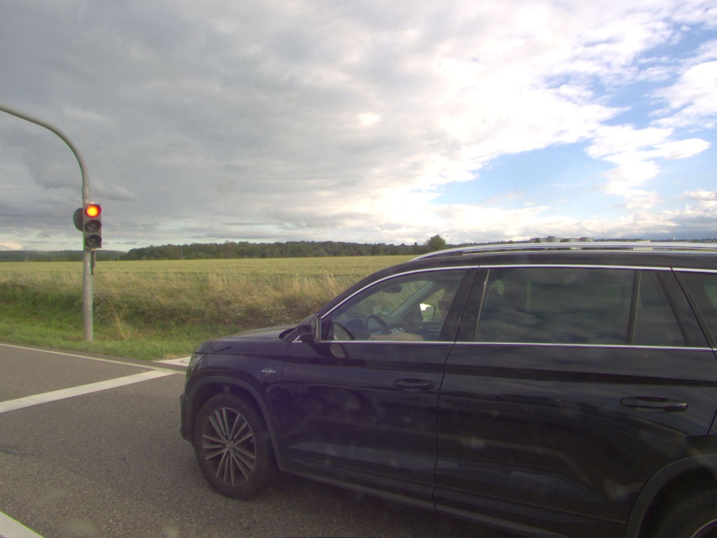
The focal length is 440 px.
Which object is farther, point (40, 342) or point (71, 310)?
point (71, 310)

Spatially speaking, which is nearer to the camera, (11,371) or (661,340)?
(661,340)

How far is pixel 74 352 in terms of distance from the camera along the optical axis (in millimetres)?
8900

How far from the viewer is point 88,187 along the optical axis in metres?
11.1

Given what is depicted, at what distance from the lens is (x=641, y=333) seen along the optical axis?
6.63ft

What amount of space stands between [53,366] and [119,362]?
105cm

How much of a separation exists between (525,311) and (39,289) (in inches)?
893

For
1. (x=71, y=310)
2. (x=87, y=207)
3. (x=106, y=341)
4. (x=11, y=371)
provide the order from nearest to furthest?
1. (x=11, y=371)
2. (x=106, y=341)
3. (x=87, y=207)
4. (x=71, y=310)

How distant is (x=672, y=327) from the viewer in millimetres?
2062

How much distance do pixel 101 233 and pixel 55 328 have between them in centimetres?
510

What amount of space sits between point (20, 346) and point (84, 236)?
9.74ft

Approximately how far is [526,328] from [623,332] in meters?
0.41

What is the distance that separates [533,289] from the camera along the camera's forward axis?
226 cm

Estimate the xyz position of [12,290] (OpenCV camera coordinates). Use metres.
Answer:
(-16.61, 1.00, 20.03)

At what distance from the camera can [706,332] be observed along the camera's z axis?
196cm

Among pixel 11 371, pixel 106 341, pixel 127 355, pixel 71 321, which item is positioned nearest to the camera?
pixel 11 371

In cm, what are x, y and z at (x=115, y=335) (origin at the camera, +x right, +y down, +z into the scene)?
(-680, 179, 1187)

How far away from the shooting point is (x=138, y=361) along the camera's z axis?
318 inches

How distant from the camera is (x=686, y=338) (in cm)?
189

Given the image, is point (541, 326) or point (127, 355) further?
point (127, 355)

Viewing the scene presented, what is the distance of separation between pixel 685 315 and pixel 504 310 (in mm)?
753

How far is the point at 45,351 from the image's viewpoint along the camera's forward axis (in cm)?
886

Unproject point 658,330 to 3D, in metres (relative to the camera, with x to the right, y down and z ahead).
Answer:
(1.35, 0.27, 2.08)
